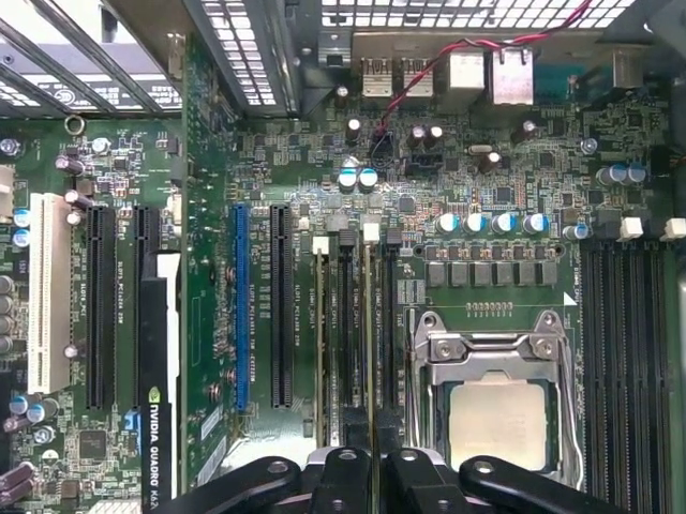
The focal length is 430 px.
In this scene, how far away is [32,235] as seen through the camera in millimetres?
180

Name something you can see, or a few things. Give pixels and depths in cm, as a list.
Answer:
- ram (369,322): 19.0 cm

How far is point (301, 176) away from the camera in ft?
0.649

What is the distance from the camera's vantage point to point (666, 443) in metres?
0.194

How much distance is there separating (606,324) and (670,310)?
0.032 m

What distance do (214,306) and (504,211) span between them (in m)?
0.136

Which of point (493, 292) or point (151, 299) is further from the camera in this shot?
point (493, 292)

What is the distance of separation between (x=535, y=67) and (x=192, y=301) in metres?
0.174

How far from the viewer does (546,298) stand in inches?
7.75

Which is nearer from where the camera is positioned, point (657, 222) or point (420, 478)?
point (420, 478)

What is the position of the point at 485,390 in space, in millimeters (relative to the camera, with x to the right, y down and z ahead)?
(64, 57, 189)

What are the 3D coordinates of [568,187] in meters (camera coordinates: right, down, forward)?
(0.108, -0.036, 0.200)

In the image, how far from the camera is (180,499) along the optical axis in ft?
0.290

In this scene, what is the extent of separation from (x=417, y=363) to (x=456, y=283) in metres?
0.041

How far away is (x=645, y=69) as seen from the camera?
0.191m

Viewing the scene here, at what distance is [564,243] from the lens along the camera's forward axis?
19.9cm

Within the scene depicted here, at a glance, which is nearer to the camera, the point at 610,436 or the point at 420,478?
the point at 420,478

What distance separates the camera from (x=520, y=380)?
19.0 cm
